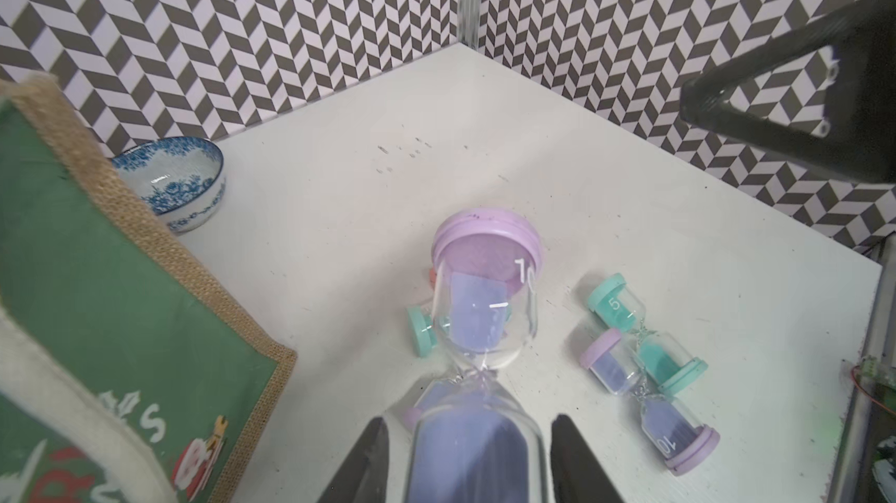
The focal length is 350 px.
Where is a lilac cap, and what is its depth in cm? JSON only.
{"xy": [697, 452], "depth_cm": 24.0}
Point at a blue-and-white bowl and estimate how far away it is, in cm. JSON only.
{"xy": [171, 170], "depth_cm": 42.0}
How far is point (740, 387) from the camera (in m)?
0.305
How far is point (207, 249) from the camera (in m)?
0.373
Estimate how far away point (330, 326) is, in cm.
32.3
